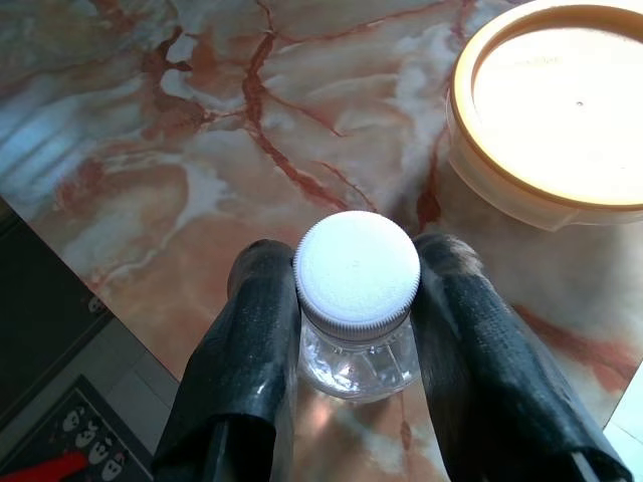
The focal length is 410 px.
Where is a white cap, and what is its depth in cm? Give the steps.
Pixel: (356, 258)
Edge pixels: (356, 211), (356, 340)
Size in pixels = 340 - 211 = 129 px
Actual size ≈ 2.9 cm
Distance = focal length × actual size / size in pixels = 410 × 2.9 / 129 = 9.2 cm
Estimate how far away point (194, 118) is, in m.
0.29
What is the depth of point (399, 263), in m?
0.09
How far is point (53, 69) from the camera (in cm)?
32.4
